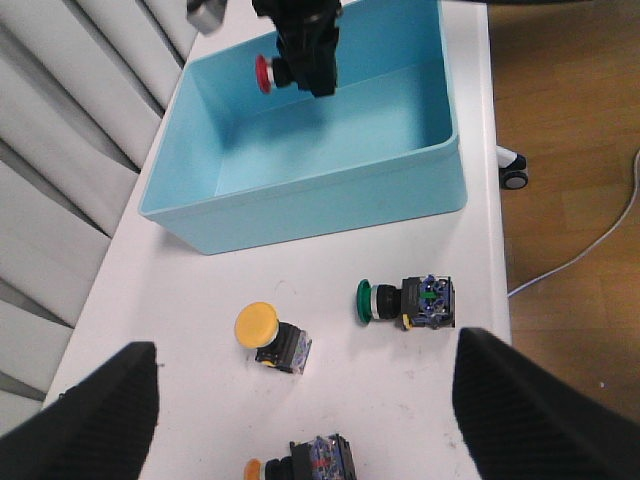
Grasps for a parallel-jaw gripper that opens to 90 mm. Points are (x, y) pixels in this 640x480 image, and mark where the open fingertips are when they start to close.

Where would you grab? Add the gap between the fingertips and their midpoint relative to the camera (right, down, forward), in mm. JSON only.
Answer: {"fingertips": [[250, 367], [293, 306]], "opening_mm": 58, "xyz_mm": [-40, 97, 402]}

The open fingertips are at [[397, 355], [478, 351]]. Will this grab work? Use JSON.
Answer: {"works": false, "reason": "misses"}

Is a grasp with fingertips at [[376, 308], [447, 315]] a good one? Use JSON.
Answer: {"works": false, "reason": "finger_hits_object"}

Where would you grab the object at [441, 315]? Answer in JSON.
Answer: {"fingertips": [[396, 312], [472, 305]]}

